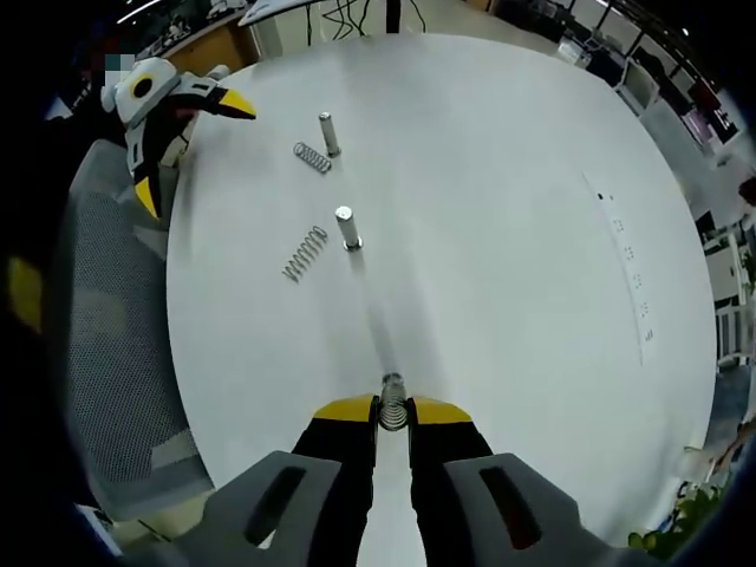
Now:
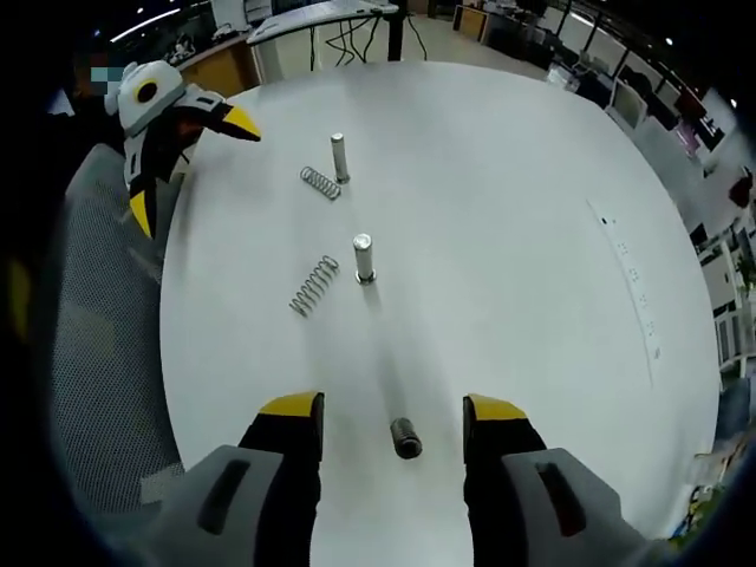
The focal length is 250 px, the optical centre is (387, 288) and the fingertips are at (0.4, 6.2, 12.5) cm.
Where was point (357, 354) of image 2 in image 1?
[346, 317]
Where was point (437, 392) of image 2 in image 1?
[424, 357]
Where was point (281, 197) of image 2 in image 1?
[275, 172]
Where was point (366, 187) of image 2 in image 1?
[357, 159]
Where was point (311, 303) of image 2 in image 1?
[302, 270]
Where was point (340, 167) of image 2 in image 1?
[330, 142]
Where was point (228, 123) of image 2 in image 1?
[224, 105]
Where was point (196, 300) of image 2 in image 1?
[199, 272]
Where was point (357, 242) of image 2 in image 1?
[339, 214]
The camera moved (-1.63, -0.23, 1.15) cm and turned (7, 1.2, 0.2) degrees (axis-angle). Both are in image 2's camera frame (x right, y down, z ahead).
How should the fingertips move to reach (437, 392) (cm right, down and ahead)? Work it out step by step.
Match in image 1: (424, 357)
Lens distortion: too large to triangulate
Estimated depth ≈ 18.0 cm
Right of the camera ≈ 3.9 cm
Down from the camera ≈ 8.1 cm
From the fingertips = (right, down, depth) - fingertips = (3.9, 8.1, 18.0) - (0.4, 6.2, 12.5) = (3.5, 1.9, 5.5) cm
Between the fingers? no
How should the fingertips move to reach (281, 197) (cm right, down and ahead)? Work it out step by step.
Match in image 1: (275, 172)
Lens distortion: too large to triangulate
Estimated depth ≈ 23.5 cm
Right of the camera ≈ -11.2 cm
Down from the camera ≈ -9.5 cm
From the fingertips = (right, down, depth) - fingertips = (-11.2, -9.5, 23.5) - (0.4, 6.2, 12.5) = (-11.6, -15.7, 11.0) cm
Between the fingers? no
